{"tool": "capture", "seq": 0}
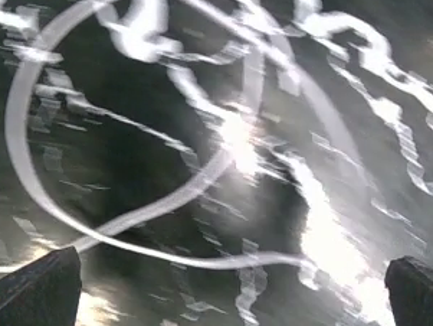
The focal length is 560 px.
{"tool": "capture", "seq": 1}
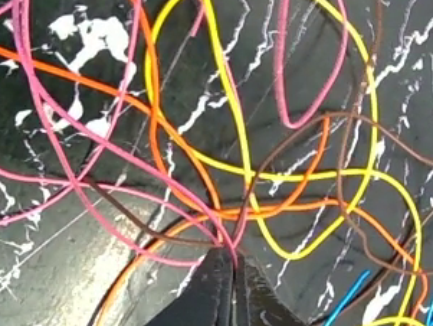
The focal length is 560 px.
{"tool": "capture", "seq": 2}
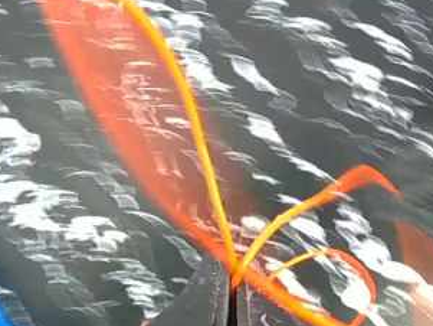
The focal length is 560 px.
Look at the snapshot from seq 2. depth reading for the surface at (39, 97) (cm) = 57.7
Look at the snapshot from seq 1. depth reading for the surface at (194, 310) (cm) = 10.3
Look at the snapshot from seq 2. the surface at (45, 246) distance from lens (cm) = 49.8
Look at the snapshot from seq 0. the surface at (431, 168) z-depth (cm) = 20.8
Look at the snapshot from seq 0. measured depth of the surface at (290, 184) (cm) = 20.5
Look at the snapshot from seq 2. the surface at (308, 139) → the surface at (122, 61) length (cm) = 21.1
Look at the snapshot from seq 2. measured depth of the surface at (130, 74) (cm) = 58.9
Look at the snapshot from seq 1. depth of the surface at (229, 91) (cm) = 20.8
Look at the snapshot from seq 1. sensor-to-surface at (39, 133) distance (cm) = 18.2
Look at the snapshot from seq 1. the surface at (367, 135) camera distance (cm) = 24.9
